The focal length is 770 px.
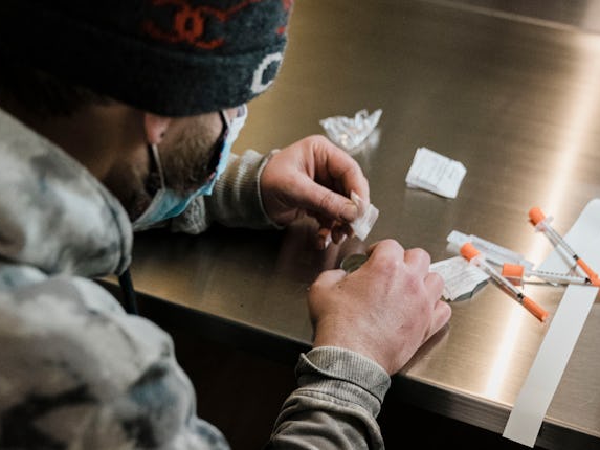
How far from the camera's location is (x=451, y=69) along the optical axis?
134 cm

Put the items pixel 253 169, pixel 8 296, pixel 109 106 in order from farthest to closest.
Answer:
pixel 253 169, pixel 109 106, pixel 8 296

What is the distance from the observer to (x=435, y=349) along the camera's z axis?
34.5 inches

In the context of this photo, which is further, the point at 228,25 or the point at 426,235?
the point at 426,235

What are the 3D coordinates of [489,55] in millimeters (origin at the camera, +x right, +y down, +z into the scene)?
(343, -306, 1383)

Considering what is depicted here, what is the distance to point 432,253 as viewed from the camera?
993mm

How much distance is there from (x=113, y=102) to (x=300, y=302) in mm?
363

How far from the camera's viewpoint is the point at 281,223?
103 centimetres

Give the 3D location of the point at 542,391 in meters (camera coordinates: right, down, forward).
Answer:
(0.26, 0.18, 0.82)

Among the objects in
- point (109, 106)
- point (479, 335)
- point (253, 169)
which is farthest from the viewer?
point (253, 169)

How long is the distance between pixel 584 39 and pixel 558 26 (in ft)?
0.18

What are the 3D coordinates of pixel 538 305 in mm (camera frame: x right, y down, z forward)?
(289, 97, 924)

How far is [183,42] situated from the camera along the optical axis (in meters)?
0.62

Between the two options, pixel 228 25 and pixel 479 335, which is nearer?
pixel 228 25

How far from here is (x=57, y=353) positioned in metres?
0.54

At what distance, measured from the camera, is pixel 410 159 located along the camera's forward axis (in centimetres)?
113

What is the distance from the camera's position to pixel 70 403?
550 mm

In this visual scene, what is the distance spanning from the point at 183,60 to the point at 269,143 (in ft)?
1.75

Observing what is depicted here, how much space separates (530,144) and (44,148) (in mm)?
815

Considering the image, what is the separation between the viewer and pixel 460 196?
1.07 m

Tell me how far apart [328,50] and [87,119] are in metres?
0.77

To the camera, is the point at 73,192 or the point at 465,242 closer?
the point at 73,192

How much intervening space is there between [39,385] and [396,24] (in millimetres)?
1104
